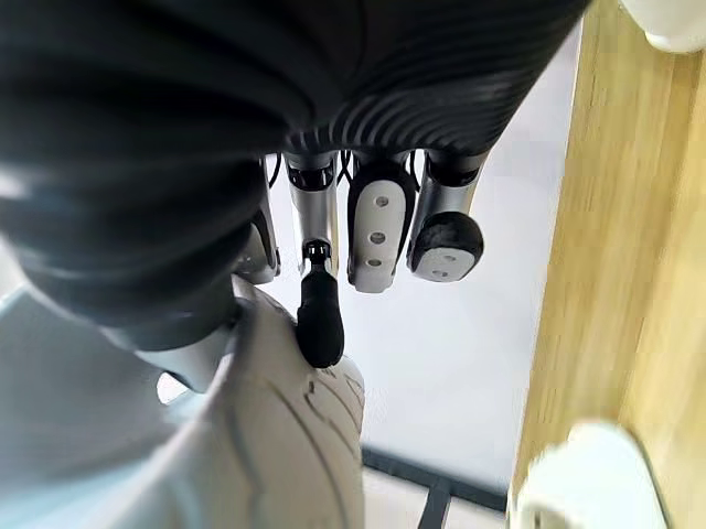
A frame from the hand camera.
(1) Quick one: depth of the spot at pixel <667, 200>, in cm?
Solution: Approximately 23 centimeters.
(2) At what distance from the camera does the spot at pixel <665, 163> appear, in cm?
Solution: The depth is 23 centimeters.
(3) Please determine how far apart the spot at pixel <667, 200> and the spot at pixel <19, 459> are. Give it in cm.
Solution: Roughly 36 centimeters in a straight line.
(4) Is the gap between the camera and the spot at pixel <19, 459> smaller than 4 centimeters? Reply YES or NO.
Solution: NO
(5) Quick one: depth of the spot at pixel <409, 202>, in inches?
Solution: About 4 inches from the camera.
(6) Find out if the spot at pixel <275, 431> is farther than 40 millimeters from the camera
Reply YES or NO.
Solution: YES
